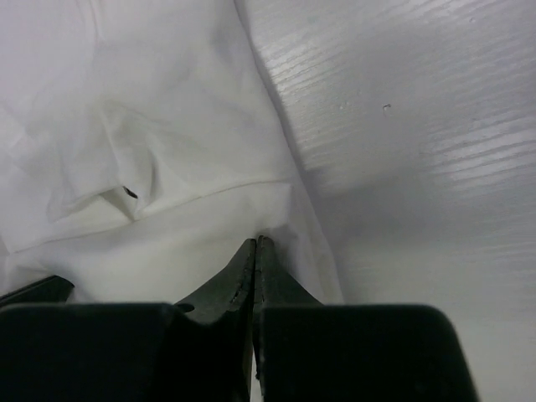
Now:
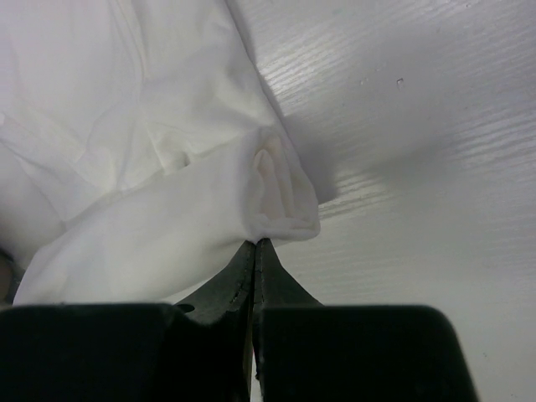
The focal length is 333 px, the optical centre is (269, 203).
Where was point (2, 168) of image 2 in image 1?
out of view
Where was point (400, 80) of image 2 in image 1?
[387, 106]
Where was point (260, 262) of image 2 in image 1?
on the gripper
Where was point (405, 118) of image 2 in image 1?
[392, 151]
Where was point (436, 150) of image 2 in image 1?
[428, 191]
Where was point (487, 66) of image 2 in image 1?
[492, 95]
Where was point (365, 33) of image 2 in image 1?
[346, 46]
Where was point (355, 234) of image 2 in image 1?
[330, 280]
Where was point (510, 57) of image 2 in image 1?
[521, 86]
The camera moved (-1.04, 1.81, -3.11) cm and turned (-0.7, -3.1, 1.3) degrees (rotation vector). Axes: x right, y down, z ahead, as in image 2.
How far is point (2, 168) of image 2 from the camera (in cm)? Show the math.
Match in image 1: out of view, so can't triangulate
Depth by eye: about 29.7 cm
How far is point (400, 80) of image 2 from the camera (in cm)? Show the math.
Match in image 1: (387, 106)
Lens distortion: small
With the camera's turn undone = (387, 106) rotated by (0.7, 3.1, -1.3) degrees = (406, 97)
Parallax in y = 97 - 80 = 17 px
Pixels from centre = 97 - 203 = -106 px
Depth = (focal length * move down - pixels from centre * move ahead) / parallax = (333 * 1.81 - (-106) * (-3.11)) / 17 = (602.73 - 329.66) / 17 = 273.07 / 17 = 16.1 cm
